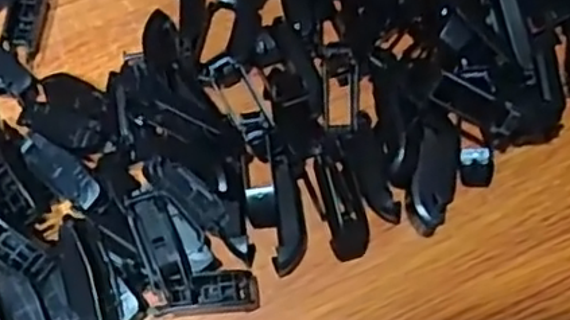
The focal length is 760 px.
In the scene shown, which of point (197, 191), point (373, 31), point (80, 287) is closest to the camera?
point (80, 287)

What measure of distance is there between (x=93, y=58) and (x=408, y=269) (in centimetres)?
19.3

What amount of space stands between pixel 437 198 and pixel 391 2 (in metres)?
0.106

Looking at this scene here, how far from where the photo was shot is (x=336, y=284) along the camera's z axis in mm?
356

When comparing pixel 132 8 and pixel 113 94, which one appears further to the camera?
pixel 132 8

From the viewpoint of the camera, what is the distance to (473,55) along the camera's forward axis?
38.8cm

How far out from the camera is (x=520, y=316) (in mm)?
356

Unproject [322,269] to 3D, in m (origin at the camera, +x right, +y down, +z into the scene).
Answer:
(0.018, 0.052, 0.358)

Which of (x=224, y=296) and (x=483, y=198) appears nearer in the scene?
(x=224, y=296)

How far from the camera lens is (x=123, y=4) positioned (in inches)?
16.23

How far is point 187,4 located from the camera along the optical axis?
39.8cm

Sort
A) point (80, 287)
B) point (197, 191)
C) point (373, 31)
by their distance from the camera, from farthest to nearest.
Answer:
point (373, 31) → point (197, 191) → point (80, 287)

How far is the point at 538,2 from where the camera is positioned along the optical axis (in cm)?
41.2

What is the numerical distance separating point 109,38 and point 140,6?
2.7cm

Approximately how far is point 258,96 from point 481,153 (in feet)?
0.378

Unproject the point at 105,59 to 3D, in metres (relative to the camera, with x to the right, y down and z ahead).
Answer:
(-0.093, -0.052, 0.395)

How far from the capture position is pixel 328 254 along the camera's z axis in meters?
0.360

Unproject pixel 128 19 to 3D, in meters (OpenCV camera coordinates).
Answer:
(-0.084, -0.075, 0.409)

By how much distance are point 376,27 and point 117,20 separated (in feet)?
0.448

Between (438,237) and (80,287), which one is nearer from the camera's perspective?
(80,287)

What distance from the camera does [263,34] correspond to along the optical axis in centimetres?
40.3

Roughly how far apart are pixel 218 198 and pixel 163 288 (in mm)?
48

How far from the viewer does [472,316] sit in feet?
1.159
